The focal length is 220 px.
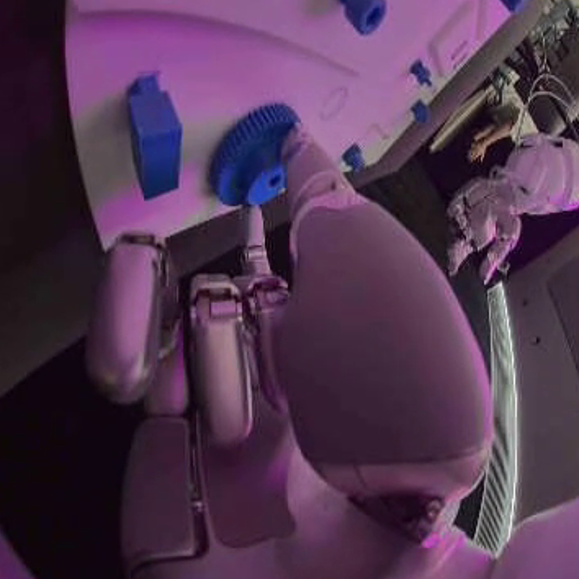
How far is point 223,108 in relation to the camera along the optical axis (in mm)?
80

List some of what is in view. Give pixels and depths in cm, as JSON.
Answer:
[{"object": "gear", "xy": [252, 154], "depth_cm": 10.0}, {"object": "blue block", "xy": [156, 133], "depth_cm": 4.5}]

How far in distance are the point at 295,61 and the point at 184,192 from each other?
0.260ft

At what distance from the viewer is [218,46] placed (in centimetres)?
5.4

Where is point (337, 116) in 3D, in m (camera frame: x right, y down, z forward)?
(0.036, -0.105, 0.144)

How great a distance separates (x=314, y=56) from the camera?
3.20 inches

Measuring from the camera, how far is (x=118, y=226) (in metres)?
0.093

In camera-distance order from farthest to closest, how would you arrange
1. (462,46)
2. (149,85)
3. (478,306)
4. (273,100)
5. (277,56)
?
(478,306) → (462,46) → (273,100) → (277,56) → (149,85)

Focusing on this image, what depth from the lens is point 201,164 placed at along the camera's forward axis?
10.1cm

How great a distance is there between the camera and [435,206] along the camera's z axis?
1.851m

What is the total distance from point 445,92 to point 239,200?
376mm

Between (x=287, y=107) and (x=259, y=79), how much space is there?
2.7 cm

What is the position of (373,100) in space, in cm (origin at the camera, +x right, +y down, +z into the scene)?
(7.1, -12.9, 15.0)

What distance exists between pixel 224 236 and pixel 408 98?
0.240 meters

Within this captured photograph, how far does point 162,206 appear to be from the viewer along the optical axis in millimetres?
105

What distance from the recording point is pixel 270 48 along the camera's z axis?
0.216ft

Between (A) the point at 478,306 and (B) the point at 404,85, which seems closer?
(B) the point at 404,85

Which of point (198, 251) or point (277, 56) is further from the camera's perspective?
point (198, 251)
